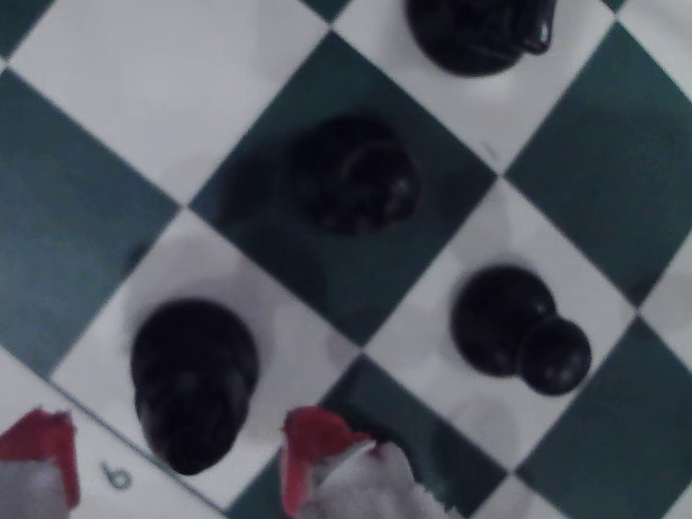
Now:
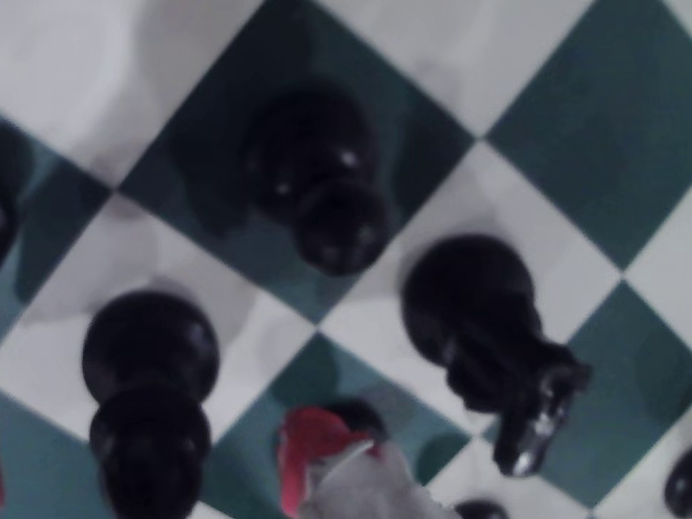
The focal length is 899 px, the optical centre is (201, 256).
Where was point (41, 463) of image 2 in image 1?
[51, 170]
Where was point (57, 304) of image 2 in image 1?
out of view
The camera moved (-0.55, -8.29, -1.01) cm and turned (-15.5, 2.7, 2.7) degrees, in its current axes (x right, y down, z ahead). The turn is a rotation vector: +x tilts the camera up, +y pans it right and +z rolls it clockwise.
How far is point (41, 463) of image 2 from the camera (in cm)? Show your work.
In image 1: (51, 170)
Lens distortion: too large to triangulate
Estimated depth ≈ 14.0 cm
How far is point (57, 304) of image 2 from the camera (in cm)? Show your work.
In image 1: out of view, so can't triangulate
Estimated depth ≈ 12.9 cm
